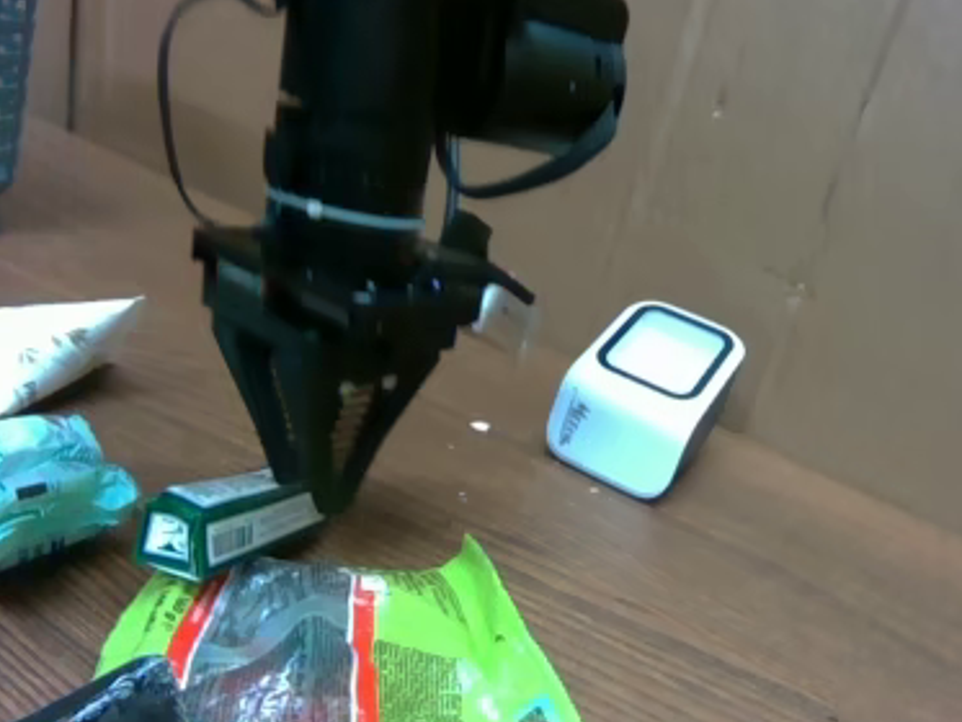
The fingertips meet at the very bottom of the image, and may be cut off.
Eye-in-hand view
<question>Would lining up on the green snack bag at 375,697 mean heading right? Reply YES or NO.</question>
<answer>NO</answer>
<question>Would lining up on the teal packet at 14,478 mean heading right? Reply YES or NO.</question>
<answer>NO</answer>
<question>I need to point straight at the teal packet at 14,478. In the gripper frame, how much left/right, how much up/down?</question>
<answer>22 cm to the left and 9 cm down</answer>
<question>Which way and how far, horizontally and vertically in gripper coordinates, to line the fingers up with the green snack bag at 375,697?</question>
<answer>7 cm to the left and 14 cm down</answer>
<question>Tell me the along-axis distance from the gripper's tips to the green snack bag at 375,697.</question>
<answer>About 15 cm</answer>
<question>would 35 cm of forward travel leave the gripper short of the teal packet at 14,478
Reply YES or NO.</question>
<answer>NO</answer>
